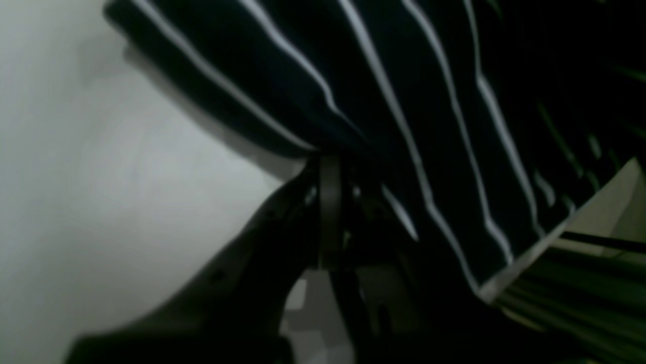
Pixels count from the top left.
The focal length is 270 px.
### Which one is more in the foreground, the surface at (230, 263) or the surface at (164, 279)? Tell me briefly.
The closer one is the surface at (230, 263).

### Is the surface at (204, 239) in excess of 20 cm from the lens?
no

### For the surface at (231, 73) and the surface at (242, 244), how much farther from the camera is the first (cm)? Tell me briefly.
Something like 3.4 cm.

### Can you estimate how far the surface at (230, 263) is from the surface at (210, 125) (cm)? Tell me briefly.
The distance is about 7.3 cm.

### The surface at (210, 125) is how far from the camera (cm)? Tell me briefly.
Depth: 11.7 cm.

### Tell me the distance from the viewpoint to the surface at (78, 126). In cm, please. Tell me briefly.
Around 10.6 cm.

